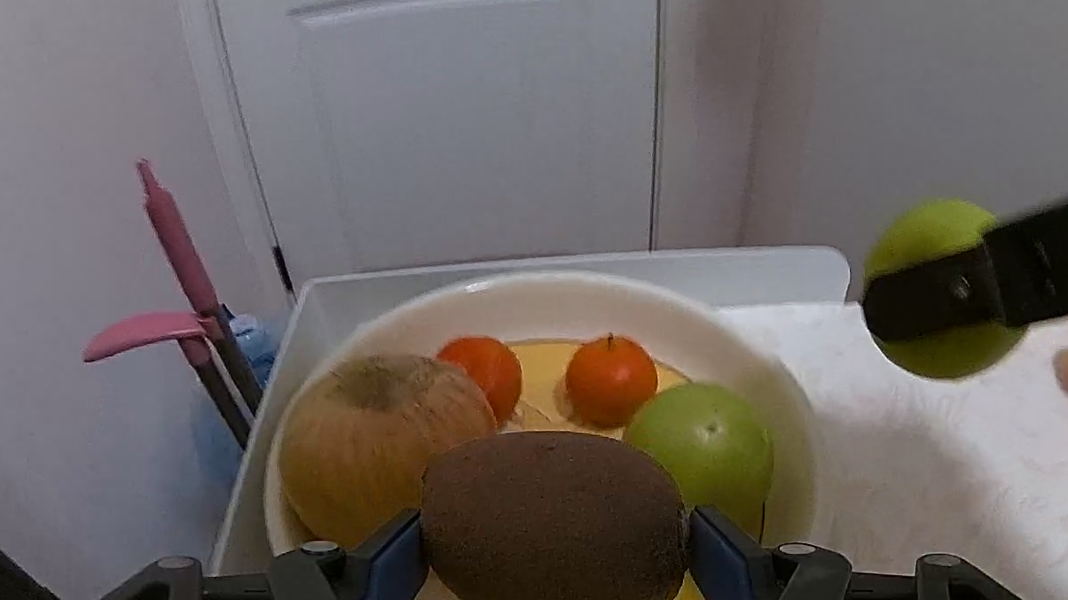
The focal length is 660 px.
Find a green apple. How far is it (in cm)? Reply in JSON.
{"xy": [704, 434], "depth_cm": 20.4}
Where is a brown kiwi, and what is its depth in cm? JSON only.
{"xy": [557, 533], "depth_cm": 12.6}
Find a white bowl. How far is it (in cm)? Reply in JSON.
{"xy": [522, 306], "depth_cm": 30.3}
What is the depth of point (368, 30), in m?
0.986
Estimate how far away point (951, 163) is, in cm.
59.1
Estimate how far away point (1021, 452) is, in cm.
25.8
